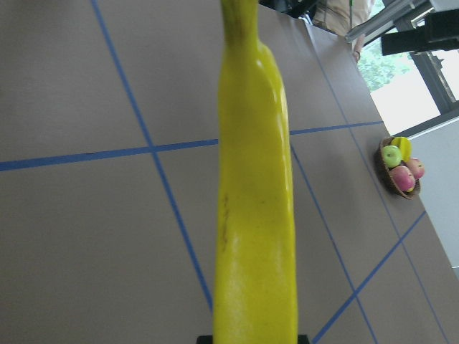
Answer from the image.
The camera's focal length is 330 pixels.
the depth at the basket? [millimeters]
Answer:
It's about 1146 mm away.
Edge to edge, how wide is the pink apple @ (x=402, y=175)? [millimeters]
Answer:
The pink apple @ (x=402, y=175): about 65 mm.
